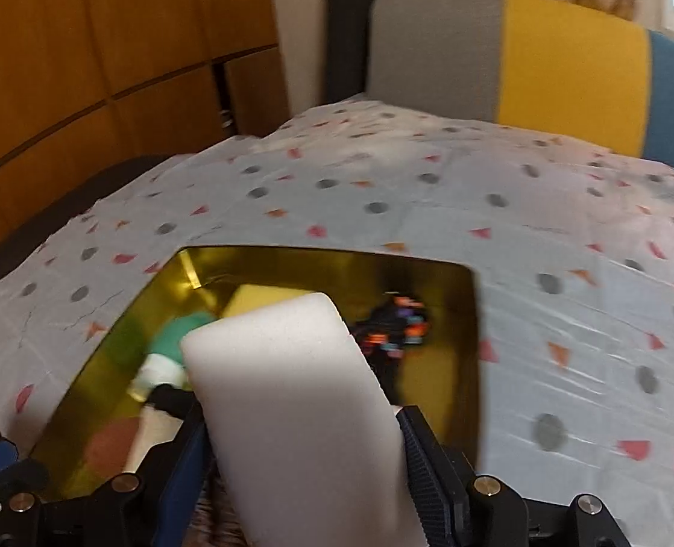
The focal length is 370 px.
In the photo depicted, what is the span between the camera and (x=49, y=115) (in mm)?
639

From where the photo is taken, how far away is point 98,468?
6.61 inches

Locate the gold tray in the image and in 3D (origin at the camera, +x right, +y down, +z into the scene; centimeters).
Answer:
(459, 315), at (10.4, 3.4, 30.3)

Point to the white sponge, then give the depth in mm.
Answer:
[302,435], 97 mm

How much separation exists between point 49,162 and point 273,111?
2.955 feet

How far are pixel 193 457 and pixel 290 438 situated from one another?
0.092ft

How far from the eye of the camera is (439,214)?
440 mm

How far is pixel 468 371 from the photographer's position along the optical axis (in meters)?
0.24

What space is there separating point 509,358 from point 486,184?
1.036 feet

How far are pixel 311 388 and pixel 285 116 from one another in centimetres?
152.6

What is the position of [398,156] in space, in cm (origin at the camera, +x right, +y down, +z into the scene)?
(10.0, -18.7, 56.9)

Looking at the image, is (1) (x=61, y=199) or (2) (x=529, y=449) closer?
(2) (x=529, y=449)

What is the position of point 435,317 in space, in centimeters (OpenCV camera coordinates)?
(8.4, 3.6, 30.7)

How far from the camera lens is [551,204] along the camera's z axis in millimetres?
477

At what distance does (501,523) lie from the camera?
59 mm

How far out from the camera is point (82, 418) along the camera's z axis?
0.716 ft

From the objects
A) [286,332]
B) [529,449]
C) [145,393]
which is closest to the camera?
[286,332]

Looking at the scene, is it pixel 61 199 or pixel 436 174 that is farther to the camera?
pixel 61 199

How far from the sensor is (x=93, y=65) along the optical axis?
0.70m
